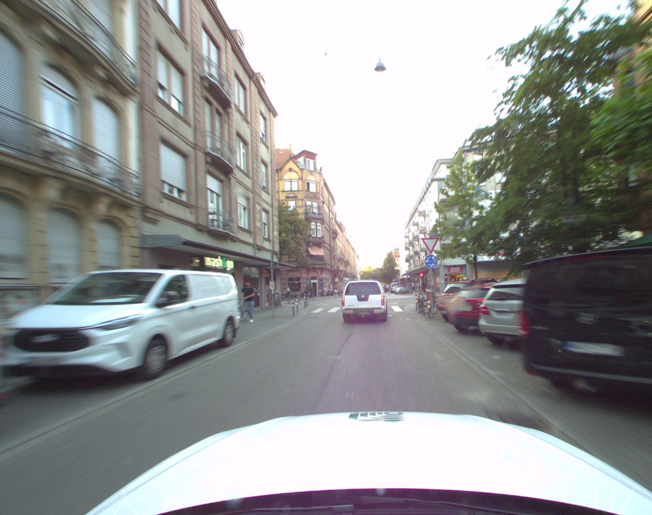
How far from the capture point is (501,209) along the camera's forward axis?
11932 millimetres

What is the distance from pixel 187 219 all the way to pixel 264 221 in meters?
10.6

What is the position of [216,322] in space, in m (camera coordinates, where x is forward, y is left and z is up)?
(8.43, 2.56, -1.59)

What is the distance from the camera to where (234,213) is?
19.7 meters

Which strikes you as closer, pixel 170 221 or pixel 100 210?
pixel 100 210

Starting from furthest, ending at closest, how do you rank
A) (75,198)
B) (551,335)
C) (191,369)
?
(75,198), (191,369), (551,335)

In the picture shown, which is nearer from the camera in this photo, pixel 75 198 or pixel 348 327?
pixel 75 198

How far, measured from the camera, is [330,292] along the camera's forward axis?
52881 millimetres

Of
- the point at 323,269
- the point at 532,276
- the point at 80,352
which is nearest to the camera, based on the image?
the point at 532,276

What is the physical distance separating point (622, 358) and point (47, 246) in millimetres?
11431

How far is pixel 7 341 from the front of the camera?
3.94 m

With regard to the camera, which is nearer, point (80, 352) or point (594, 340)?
point (594, 340)

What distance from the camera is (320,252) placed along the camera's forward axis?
5058cm

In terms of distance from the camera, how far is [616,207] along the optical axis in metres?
12.0

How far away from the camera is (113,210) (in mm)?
11133

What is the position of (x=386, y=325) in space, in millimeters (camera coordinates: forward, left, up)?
(12252, -2330, -2545)

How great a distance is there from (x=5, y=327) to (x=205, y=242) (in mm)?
12904

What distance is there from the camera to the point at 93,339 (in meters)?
5.41

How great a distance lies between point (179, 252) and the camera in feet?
46.7

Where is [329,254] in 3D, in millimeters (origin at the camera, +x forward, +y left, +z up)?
(59457, -901, 315)

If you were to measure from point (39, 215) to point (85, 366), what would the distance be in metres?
5.46

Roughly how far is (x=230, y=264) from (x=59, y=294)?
10710 millimetres

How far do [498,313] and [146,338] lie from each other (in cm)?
680
